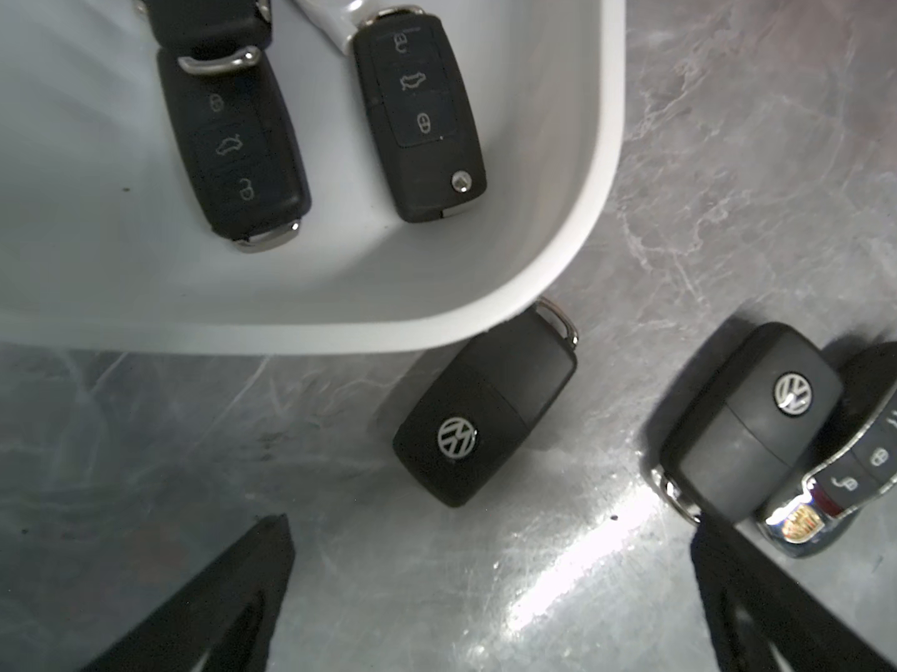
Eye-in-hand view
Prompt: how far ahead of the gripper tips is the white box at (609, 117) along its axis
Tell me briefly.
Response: 1.3 inches forward.

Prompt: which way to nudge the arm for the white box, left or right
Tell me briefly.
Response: Easy: right.

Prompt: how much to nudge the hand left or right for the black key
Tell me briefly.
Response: 0.2 inches left to line up with the black key.

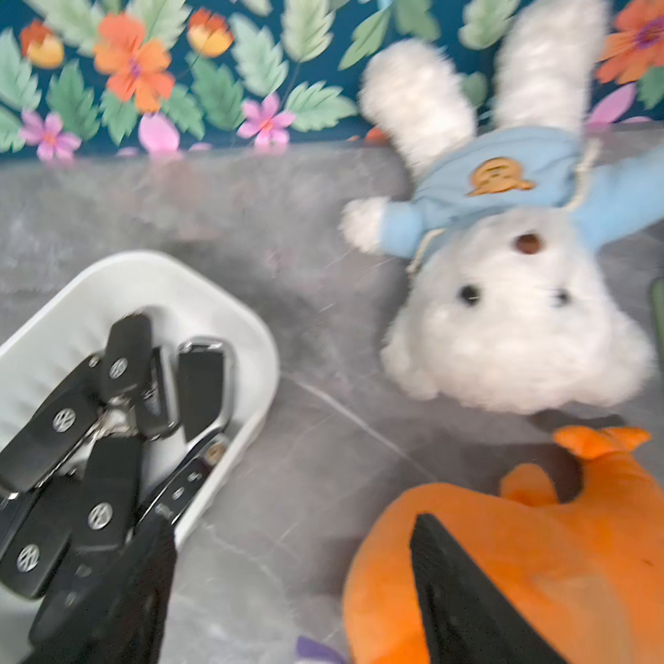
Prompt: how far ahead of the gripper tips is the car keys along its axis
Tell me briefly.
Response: 4.3 inches forward.

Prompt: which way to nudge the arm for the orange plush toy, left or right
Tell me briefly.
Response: Easy: right.

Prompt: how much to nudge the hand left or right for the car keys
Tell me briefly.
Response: 4.4 inches left to line up with the car keys.

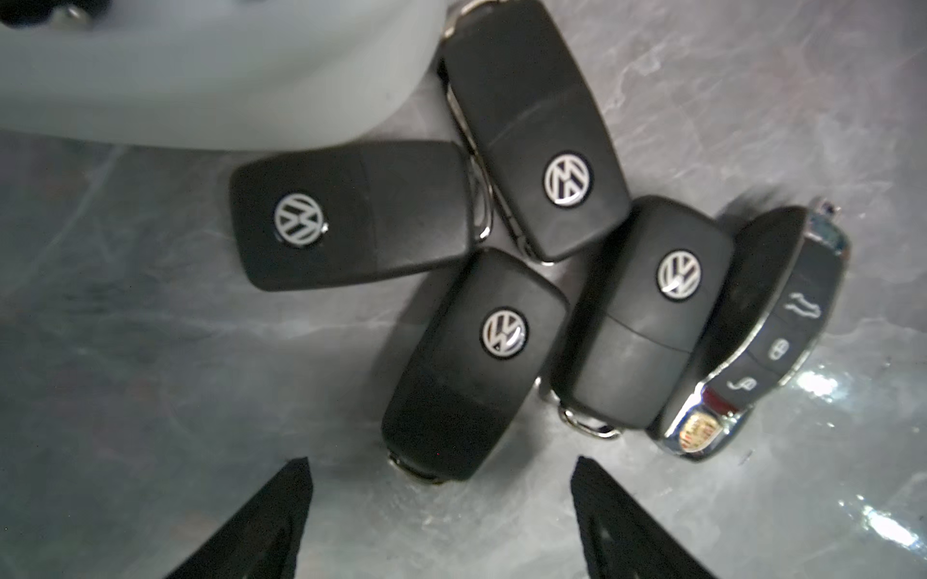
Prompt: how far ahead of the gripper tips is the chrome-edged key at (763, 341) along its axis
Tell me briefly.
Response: 0.5 inches forward.

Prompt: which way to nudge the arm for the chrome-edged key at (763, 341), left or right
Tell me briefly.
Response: Easy: right.

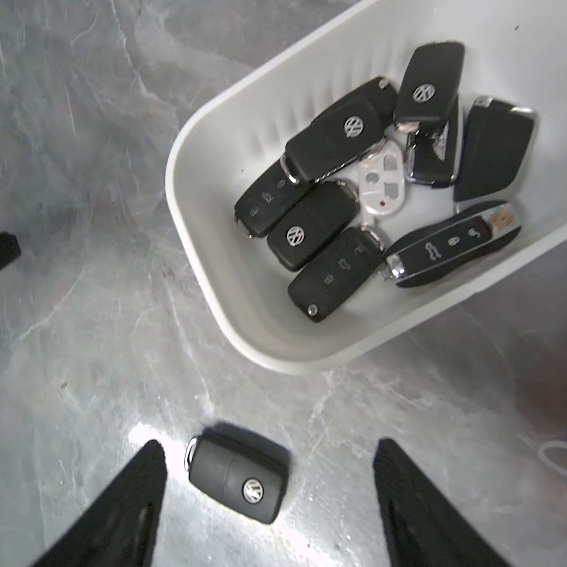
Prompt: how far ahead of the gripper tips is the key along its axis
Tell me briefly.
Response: 2.4 inches forward.

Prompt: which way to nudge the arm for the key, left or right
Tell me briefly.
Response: Easy: left.

